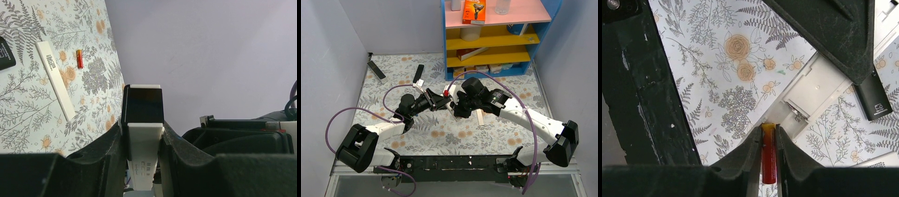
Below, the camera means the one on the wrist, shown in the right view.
depth of the red battery at pixel (769, 160)
A. 282mm
B. 197mm
C. 137mm
C
